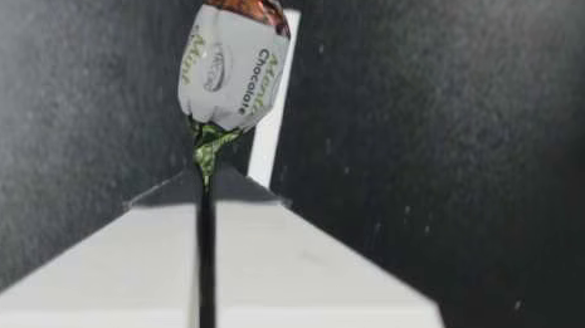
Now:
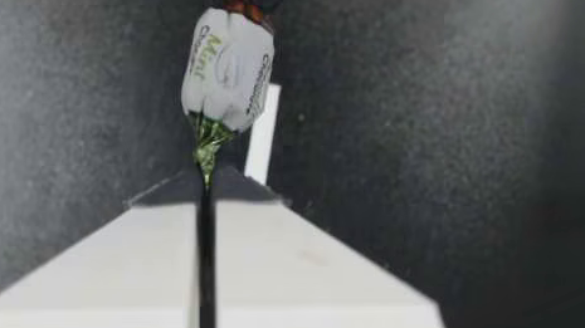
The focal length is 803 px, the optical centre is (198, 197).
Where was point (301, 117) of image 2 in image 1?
[321, 48]
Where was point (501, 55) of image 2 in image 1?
out of view
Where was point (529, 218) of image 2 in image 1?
[561, 160]
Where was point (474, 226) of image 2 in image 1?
[502, 169]
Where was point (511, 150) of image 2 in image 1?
[546, 87]
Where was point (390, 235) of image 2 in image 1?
[412, 176]
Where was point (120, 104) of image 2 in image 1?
[127, 30]
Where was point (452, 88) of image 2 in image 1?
[485, 19]
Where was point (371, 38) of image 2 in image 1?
out of view
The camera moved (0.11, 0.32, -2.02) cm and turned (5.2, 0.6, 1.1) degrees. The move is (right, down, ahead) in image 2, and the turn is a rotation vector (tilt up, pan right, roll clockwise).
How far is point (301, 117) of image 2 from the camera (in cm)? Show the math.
Match in image 1: (321, 48)
Lens distortion: small
Without the rotation = (321, 48) rotated by (-5.2, -0.6, -1.1) degrees = (309, 120)
Parallax in x = 309 - 301 = 8 px, too small to triangulate
Depth by eye ~ 35.4 cm
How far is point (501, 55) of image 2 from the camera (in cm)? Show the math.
Match in image 1: out of view, so can't triangulate
Depth by eye ~ 36.2 cm
